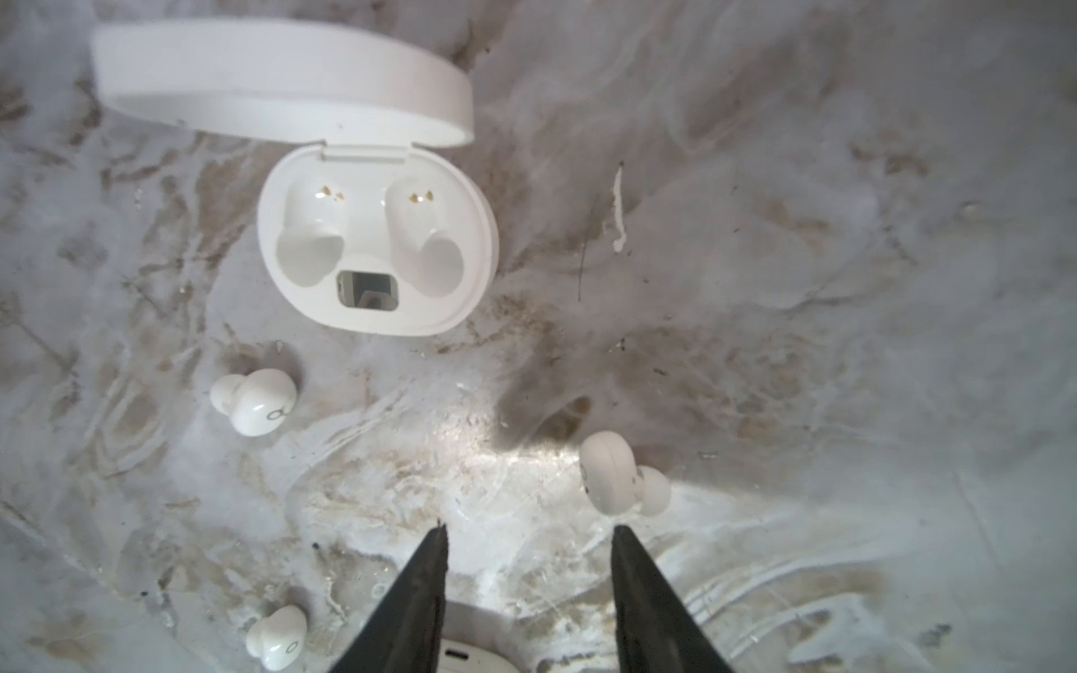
Prompt: Of the two, the white oval plastic charging case @ (376, 220) and the white earbud @ (256, 398), which is closest to the camera?
Response: white oval plastic charging case

Prompt: Does the white earbud @ (256, 398) surpass 0.012 m in width? Answer yes or no.
Response: yes

